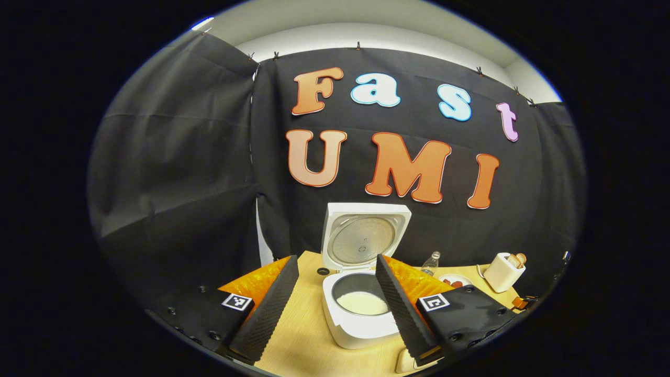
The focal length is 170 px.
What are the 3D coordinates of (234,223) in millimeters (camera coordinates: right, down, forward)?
(-536, 210, 771)

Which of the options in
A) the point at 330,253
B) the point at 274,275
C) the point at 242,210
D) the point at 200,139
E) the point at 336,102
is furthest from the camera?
the point at 242,210

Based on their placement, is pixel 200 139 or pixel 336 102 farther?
pixel 336 102

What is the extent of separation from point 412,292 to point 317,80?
98.5 centimetres

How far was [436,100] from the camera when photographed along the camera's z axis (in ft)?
1.904

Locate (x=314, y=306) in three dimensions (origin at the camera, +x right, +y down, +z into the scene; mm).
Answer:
(-69, 460, 443)

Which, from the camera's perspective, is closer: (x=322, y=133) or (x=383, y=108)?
(x=383, y=108)

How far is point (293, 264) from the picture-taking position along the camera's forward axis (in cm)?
13.3

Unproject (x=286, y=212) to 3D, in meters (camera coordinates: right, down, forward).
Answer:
(-0.303, 0.162, 1.014)

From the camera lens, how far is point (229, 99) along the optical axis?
2.114 ft

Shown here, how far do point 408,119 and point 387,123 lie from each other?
0.339ft

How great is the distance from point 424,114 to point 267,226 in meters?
1.141

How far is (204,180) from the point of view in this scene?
0.581 m

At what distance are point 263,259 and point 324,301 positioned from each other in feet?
2.856

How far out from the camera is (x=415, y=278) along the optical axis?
0.094m

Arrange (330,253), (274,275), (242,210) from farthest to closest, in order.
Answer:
1. (242,210)
2. (330,253)
3. (274,275)

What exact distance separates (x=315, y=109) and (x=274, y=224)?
2.682 feet

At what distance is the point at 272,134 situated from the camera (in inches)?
34.74

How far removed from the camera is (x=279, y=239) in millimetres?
1043

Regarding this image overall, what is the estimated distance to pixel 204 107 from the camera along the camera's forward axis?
1.663ft

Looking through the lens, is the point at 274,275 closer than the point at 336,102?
Yes

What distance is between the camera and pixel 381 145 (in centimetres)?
68.7

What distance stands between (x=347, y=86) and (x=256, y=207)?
0.939 m
